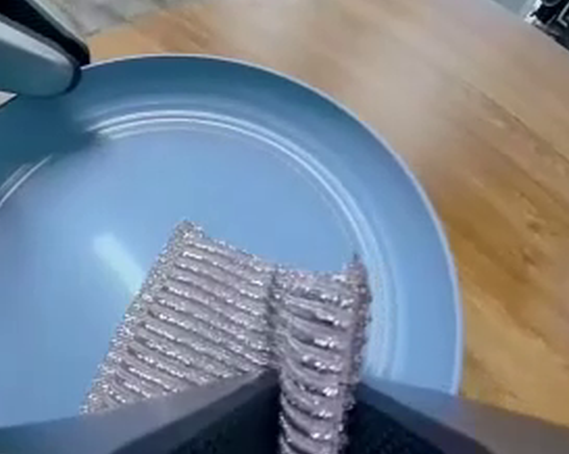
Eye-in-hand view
* **the blue plate at [36, 209] z distance from camera:** 13.8 cm
* **the silvery scrubber at [203, 311] camera range:** 12.2 cm
* **viewer distance to the spot at [520, 371]:** 13.3 cm
* **d_depth(the spot at [457, 94], the spot at [380, 361]):** 13.9 cm
